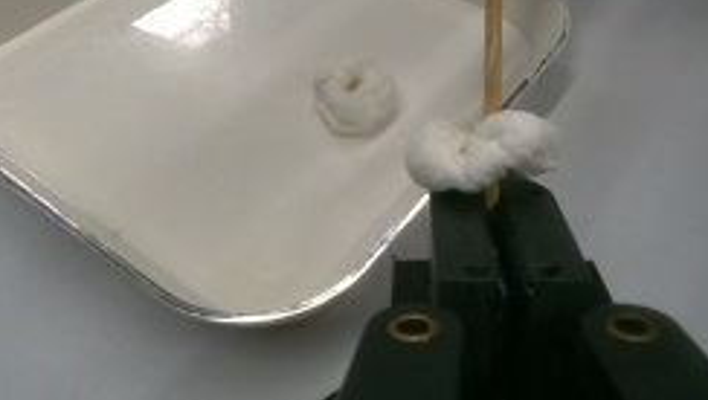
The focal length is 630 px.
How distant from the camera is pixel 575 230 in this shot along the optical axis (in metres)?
0.161

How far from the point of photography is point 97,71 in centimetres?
19.8

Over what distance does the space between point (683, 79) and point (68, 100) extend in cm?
18.9

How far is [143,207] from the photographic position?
0.167m

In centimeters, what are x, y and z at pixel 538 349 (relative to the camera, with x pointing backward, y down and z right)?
(-7.2, 1.7, 2.1)

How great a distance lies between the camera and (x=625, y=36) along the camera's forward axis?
0.207 meters

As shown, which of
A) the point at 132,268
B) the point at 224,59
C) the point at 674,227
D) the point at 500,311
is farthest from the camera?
the point at 224,59

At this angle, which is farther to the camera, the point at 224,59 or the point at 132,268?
the point at 224,59

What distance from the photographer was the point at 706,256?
15.5 cm

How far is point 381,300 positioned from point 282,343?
25mm

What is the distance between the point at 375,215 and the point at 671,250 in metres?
0.078

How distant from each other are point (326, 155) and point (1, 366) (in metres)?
0.090

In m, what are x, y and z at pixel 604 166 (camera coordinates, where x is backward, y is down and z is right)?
(-0.174, -0.010, 0.072)

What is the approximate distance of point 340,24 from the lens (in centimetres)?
20.8

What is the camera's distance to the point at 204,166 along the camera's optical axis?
175mm

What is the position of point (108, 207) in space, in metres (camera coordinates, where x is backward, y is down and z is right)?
(-0.167, 0.002, -0.062)

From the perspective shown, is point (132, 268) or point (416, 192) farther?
point (416, 192)

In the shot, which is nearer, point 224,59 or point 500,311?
point 500,311

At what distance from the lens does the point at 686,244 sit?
15.7 cm

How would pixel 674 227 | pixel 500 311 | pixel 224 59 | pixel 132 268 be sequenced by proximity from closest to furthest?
pixel 500 311 < pixel 132 268 < pixel 674 227 < pixel 224 59

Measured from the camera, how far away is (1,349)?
5.79 inches

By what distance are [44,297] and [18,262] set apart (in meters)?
0.013
